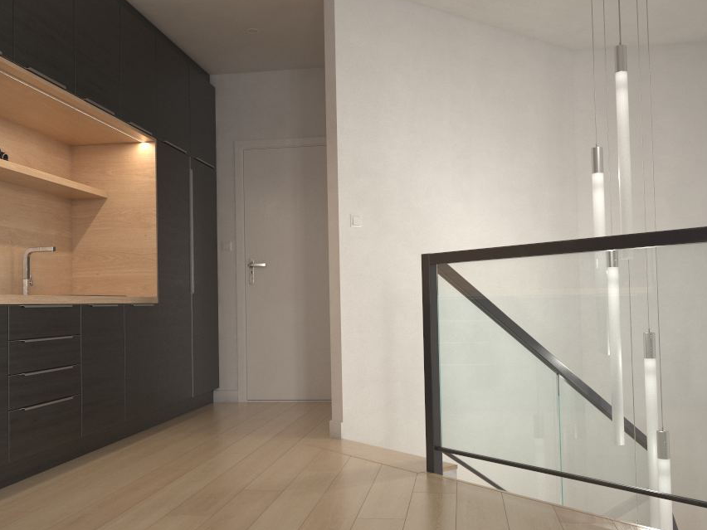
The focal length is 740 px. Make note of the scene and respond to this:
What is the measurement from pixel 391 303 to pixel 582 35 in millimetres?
2555

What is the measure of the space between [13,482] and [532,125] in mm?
4039

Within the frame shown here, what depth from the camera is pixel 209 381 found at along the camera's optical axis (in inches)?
227

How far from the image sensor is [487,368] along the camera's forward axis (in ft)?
10.2

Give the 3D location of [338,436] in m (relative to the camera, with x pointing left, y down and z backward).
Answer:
(0.08, 0.99, -4.24)

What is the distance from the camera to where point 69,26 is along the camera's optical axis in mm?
3828

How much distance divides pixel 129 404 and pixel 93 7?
2.28m

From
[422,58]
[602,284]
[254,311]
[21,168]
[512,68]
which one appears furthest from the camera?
[254,311]

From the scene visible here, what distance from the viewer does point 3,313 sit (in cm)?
320

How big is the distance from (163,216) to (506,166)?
240 centimetres

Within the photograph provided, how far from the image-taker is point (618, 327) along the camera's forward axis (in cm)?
261

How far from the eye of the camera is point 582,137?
5.67 meters

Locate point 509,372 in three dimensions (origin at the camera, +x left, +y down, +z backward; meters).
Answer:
(-0.64, 0.44, -3.01)

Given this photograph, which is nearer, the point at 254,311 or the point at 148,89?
the point at 148,89

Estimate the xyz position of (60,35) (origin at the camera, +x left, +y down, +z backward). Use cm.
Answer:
(148, -116, -374)

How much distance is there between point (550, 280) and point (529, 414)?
54cm

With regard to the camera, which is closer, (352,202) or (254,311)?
(352,202)

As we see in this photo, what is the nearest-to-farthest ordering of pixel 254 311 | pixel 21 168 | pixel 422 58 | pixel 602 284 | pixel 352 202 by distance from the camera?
pixel 602 284 < pixel 21 168 < pixel 352 202 < pixel 422 58 < pixel 254 311

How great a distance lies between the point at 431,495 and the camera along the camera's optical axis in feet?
9.67

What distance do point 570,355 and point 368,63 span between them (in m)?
2.44

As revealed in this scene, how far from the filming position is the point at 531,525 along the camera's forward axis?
253cm

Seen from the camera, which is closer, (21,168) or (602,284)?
(602,284)

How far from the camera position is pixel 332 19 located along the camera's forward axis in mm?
4372
